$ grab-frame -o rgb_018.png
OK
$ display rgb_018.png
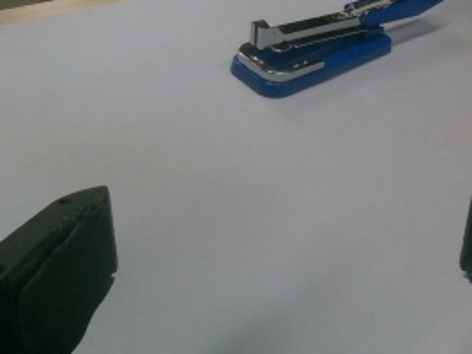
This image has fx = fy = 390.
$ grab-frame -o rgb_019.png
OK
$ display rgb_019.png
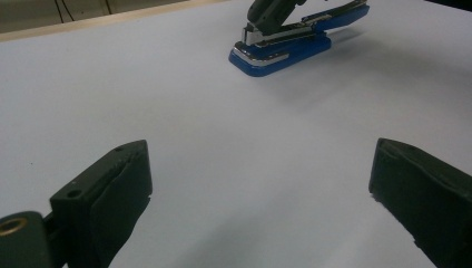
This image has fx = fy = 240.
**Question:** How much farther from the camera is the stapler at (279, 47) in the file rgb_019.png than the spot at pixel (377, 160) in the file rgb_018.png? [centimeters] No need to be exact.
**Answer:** 5 cm

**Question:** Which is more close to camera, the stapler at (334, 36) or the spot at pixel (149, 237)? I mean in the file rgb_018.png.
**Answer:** The spot at pixel (149, 237)

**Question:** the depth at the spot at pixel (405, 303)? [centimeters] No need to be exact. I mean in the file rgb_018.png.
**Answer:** 16 cm

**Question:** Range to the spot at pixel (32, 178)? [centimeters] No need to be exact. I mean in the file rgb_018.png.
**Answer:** 21 cm

